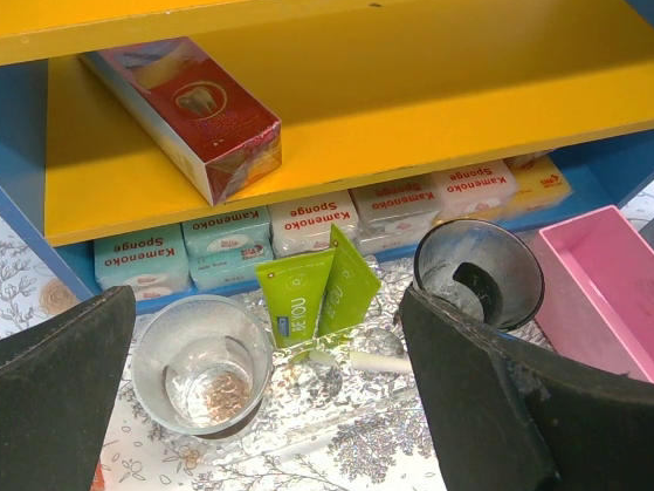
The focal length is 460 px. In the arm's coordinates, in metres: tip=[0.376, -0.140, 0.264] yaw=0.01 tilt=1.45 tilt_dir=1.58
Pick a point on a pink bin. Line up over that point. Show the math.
Pink bin: pixel (598, 314)
Where the gripper would land: (266, 437)
Error right in the picture ≈ 0.237 m
Error up in the picture ≈ 0.070 m
Picture right, in the arm's axes = (cos(yaw), sin(yaw)) = (cos(0.01), sin(0.01)) = (1.000, 0.010)
Picture up, in the arm's axes = (-sin(yaw), cos(yaw)) = (-0.010, 1.000)
Move = error right × picture right + error up × picture up = 0.237 × (1.000, 0.010) + 0.070 × (-0.010, 1.000) = (0.236, 0.072) m
New position = tip + move = (0.376, -0.140) + (0.236, 0.072) = (0.612, -0.068) m
Length of the move = √(0.236² + 0.072²) = 0.247 m
Lined up already (within 0.02 m)? 0.247 ≥ 0.02, so no
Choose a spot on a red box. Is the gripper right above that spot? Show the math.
Red box: pixel (220, 136)
Where the gripper would land: (266, 437)
Error right in the picture ≈ -0.029 m
Error up in the picture ≈ 0.127 m
Picture right, in the arm's axes = (cos(yaw), sin(yaw)) = (cos(0.01), sin(0.01)) = (1.000, 0.010)
Picture up, in the arm's axes = (-sin(yaw), cos(yaw)) = (-0.010, 1.000)
Move = error right × picture right + error up × picture up = -0.029 × (1.000, 0.010) + 0.127 × (-0.010, 1.000) = (-0.030, 0.127) m
New position = tip + move = (0.376, -0.140) + (-0.030, 0.127) = (0.346, -0.013) m
Length of the move = √((-0.030)² + 0.127²) = 0.130 m
Lined up (within 0.02 m)? 0.130 ≥ 0.02, so no
